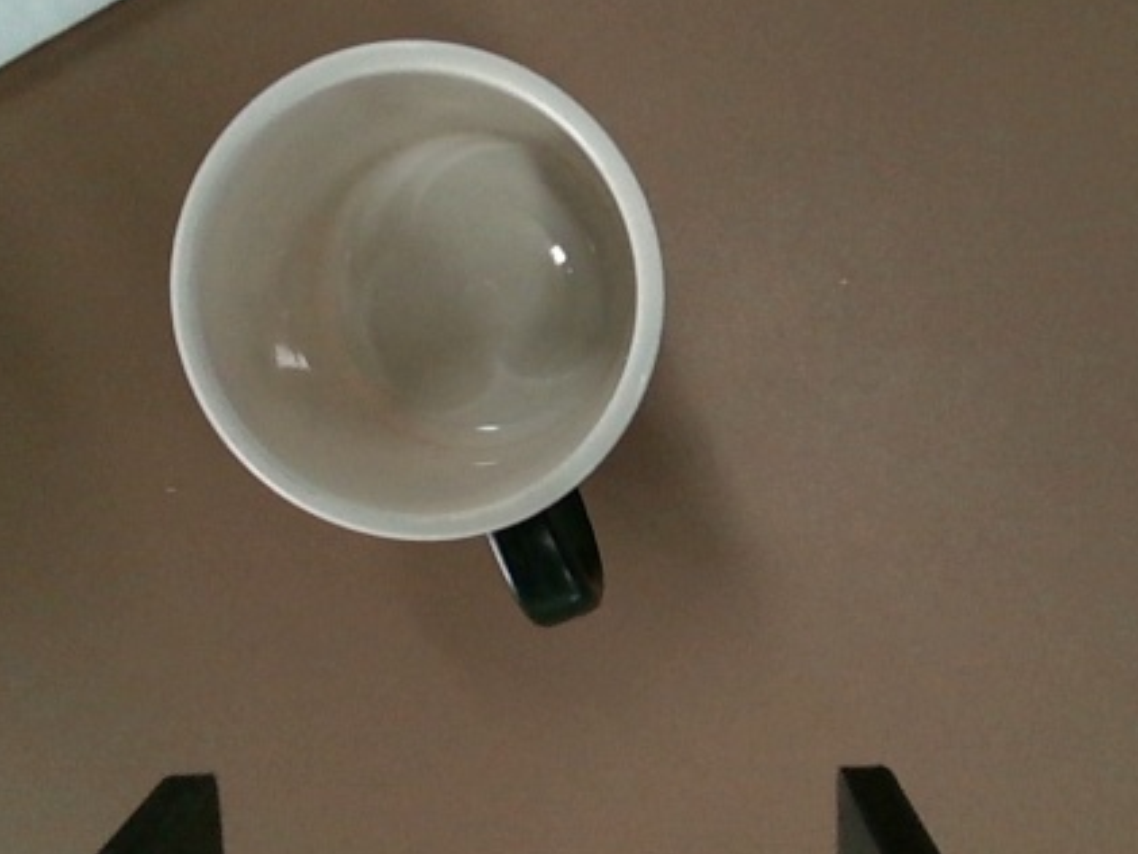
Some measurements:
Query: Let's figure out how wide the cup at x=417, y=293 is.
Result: It's about 4 inches across.
